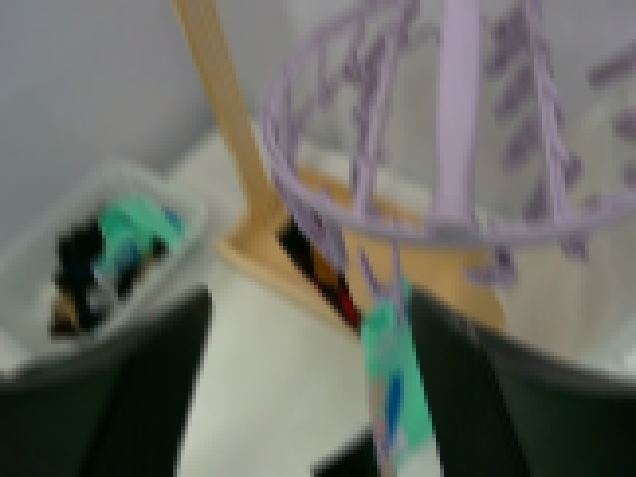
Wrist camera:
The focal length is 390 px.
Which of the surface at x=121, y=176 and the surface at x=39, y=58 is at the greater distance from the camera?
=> the surface at x=121, y=176
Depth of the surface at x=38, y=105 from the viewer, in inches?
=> 25.7 inches
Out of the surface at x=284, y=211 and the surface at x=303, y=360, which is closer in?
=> the surface at x=303, y=360
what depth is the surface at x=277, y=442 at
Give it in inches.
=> 21.6 inches
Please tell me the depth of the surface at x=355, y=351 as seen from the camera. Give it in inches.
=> 24.0 inches
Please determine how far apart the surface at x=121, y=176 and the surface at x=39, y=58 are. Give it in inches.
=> 8.8 inches
